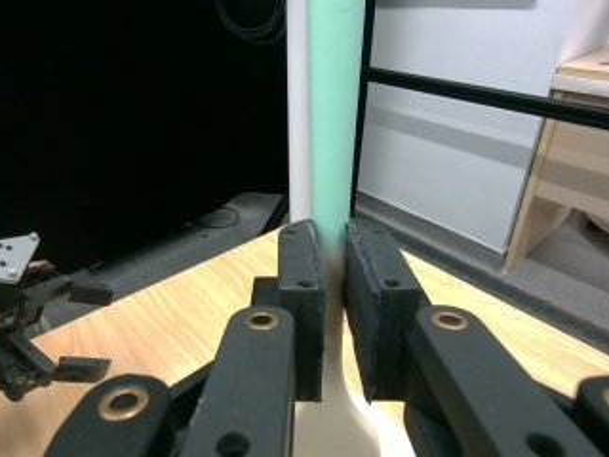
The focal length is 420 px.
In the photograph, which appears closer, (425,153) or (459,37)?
(459,37)

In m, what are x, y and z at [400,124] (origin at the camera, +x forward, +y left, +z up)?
(1.638, -0.377, 0.409)

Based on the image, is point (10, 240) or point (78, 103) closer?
point (10, 240)

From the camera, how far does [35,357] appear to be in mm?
317

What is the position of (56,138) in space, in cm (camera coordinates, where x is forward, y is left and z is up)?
(123.0, 75.5, 27.5)

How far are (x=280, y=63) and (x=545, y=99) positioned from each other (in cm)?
104.2

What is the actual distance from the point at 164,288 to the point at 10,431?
9.48 inches

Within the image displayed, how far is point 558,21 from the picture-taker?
1.138m

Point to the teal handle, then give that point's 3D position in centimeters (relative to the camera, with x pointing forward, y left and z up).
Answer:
(333, 115), at (8.7, -0.6, 2.4)

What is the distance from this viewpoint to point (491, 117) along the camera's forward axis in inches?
53.99

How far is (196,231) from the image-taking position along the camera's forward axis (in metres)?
1.744

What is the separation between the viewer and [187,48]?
4.589ft

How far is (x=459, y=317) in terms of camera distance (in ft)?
0.231

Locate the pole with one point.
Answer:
[297, 105]

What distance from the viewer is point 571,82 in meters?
1.157

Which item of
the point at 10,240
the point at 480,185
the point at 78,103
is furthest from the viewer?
the point at 480,185

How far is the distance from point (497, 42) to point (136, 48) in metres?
1.121

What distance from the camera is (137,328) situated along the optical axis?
52.3 centimetres

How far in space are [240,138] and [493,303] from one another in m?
1.351
